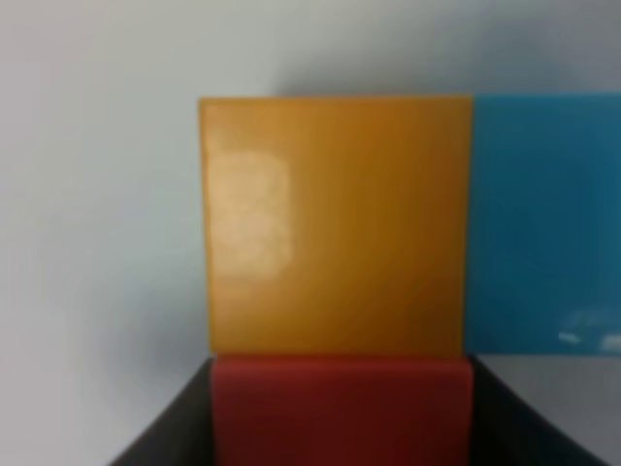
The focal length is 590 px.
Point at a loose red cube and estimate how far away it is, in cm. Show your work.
Location: (342, 409)
Opposite edges: (212, 411), (471, 411)
Size in pixels = 471 - 212 = 259 px
Actual size: about 4.8 cm
Depth = focal length * actual size / size in pixels = 590 * 4.8 / 259 = 10.9 cm
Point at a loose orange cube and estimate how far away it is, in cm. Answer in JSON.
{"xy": [335, 228], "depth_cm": 10.8}
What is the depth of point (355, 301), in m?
0.110
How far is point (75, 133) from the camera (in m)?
0.162
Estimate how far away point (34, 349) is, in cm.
17.2
